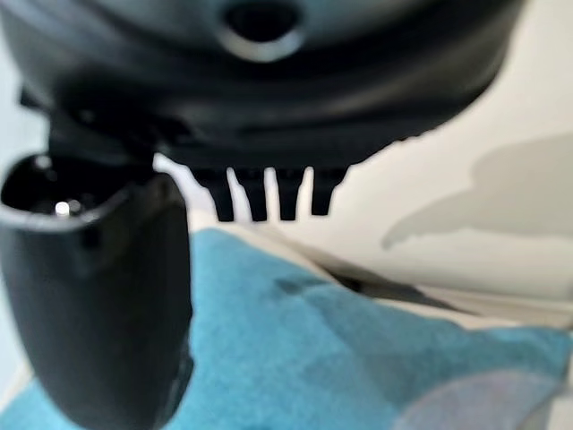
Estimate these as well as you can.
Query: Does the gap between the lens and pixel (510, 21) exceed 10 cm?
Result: nope
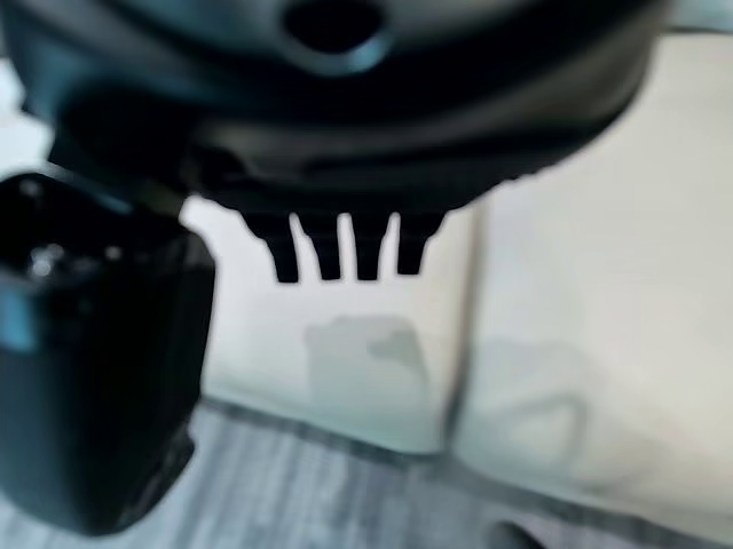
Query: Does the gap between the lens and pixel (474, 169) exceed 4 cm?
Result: yep
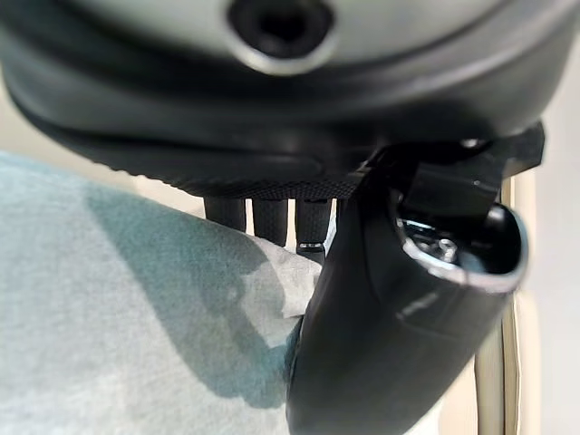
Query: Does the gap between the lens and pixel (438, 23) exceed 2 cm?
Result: yep
